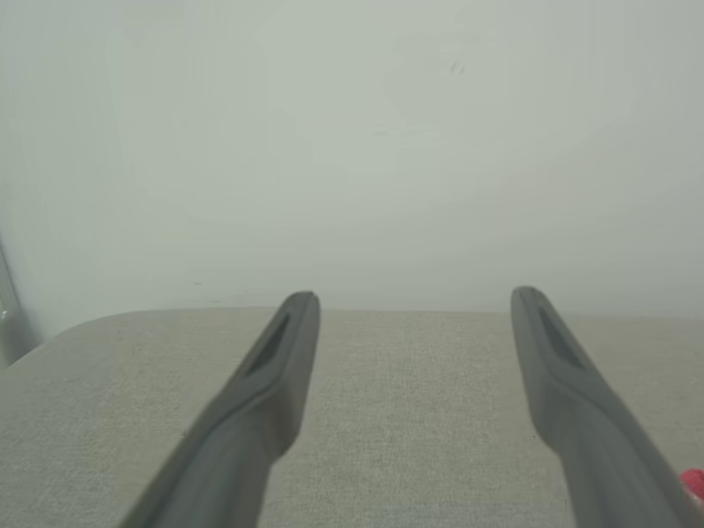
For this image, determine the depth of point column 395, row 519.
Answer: Maybe 26.9cm.
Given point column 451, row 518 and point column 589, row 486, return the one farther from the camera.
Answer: Point column 451, row 518 sits farther back.
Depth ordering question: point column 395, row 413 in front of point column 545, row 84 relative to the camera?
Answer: Yes
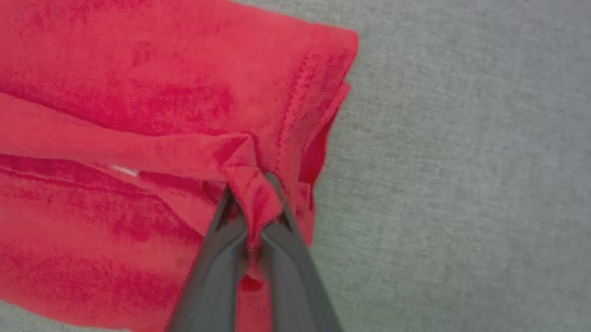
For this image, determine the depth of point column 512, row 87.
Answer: Maybe 14.9cm.
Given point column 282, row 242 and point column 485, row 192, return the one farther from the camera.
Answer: Point column 485, row 192 sits farther back.
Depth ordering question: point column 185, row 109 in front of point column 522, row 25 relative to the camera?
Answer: Yes
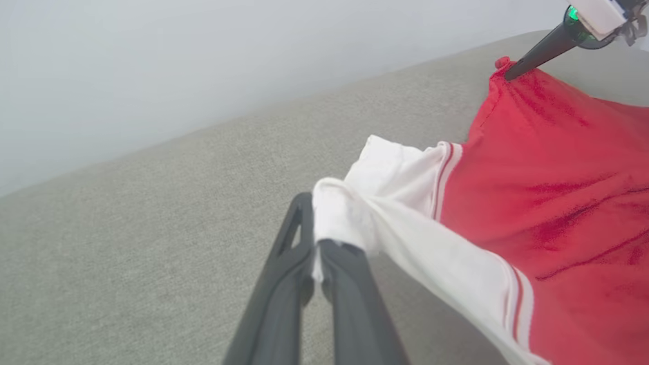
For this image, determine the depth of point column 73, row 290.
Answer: Maybe 26.0cm.
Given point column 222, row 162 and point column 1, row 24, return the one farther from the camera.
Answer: Point column 1, row 24 sits farther back.
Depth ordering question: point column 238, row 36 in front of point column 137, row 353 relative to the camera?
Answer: No
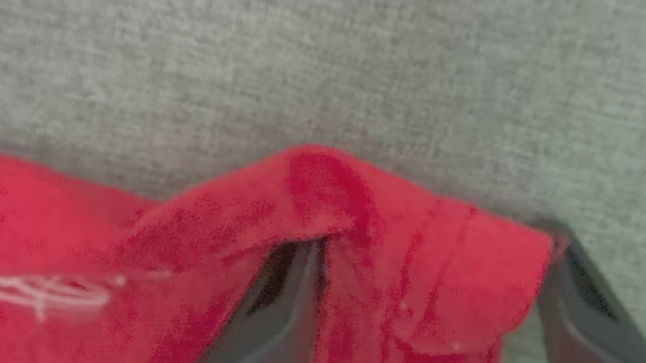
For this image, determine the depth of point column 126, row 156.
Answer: Maybe 8.4cm.
